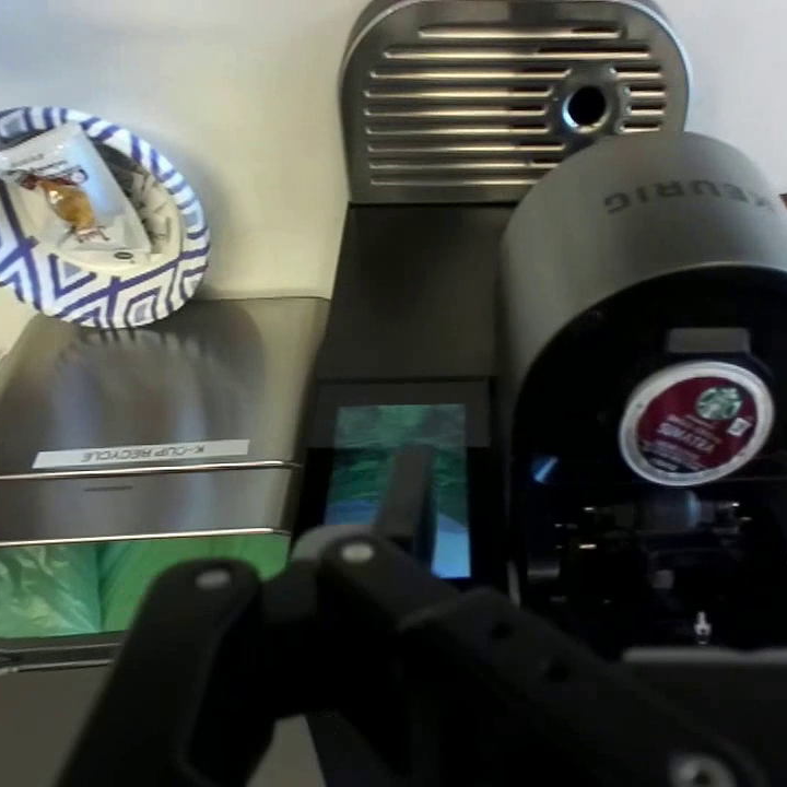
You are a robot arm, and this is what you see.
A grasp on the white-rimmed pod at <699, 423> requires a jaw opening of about 0.051 metres.
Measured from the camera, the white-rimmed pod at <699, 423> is 0.262 metres away.
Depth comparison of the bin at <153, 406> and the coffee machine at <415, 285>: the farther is the bin.
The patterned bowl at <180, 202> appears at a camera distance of 0.485 metres.
